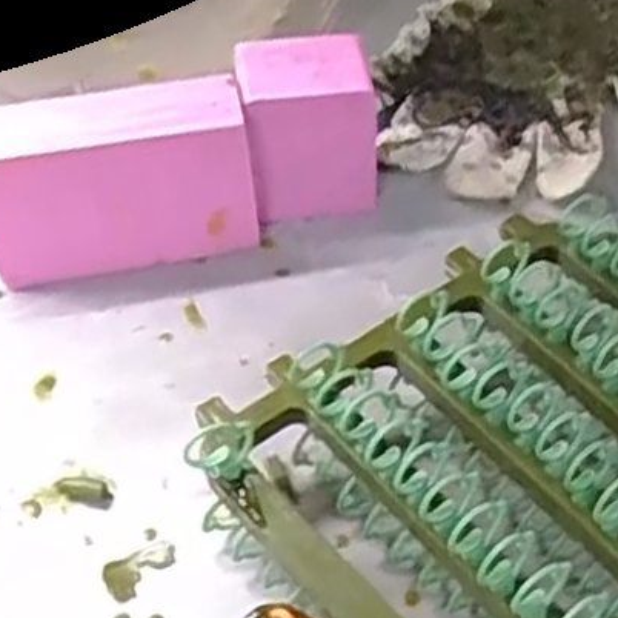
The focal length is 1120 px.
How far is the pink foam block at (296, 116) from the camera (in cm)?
47.8
